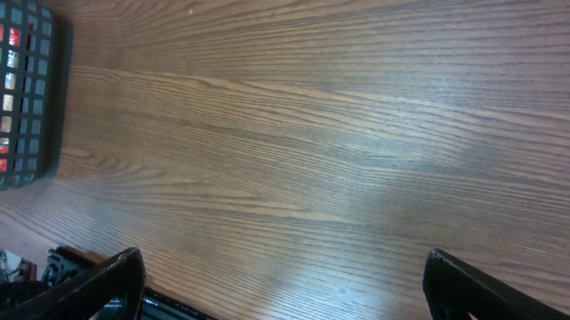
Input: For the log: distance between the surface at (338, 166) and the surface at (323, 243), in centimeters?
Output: 10.5
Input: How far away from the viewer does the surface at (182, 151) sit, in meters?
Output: 0.472
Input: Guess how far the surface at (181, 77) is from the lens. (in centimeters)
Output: 47.2
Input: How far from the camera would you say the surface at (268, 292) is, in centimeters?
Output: 41.6
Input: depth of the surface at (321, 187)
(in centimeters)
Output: 38.8
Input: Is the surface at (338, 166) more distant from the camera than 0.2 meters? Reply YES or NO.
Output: YES.
